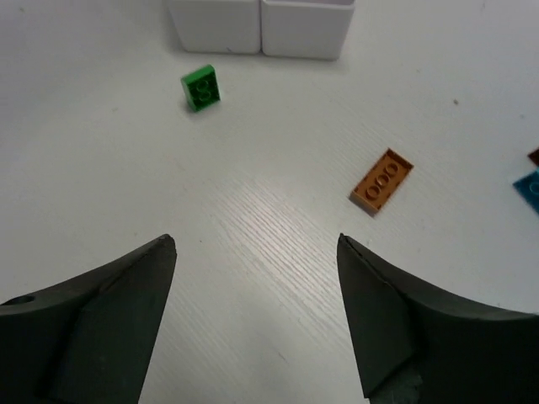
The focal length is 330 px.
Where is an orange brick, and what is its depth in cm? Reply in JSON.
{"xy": [371, 194], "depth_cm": 32.0}
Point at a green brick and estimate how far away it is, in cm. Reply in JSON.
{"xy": [200, 88], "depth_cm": 33.2}
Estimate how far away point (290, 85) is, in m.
0.370
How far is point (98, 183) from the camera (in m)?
0.326
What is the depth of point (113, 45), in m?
0.387
